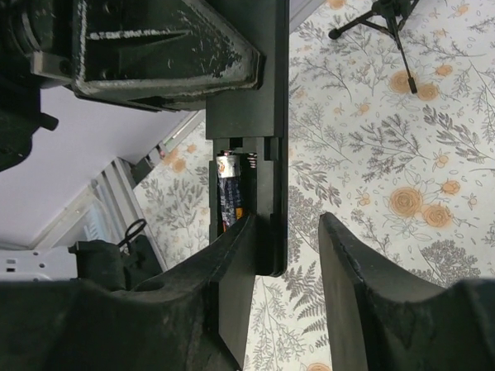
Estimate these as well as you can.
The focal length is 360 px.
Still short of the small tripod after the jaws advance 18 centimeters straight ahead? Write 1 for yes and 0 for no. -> 1
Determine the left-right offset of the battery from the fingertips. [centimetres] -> Around 2.4 centimeters left.
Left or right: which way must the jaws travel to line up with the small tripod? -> From what I can see, right.
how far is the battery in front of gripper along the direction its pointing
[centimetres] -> Approx. 1.6 centimeters.
